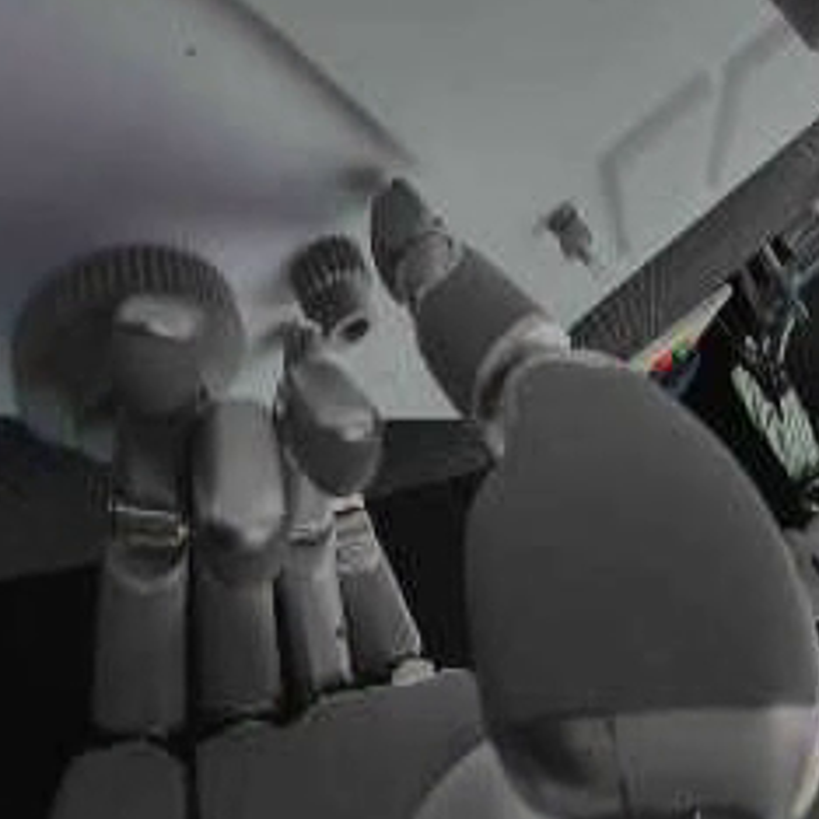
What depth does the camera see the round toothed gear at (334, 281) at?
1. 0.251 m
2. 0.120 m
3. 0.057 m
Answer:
2
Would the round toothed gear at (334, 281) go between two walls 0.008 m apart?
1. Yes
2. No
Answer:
2
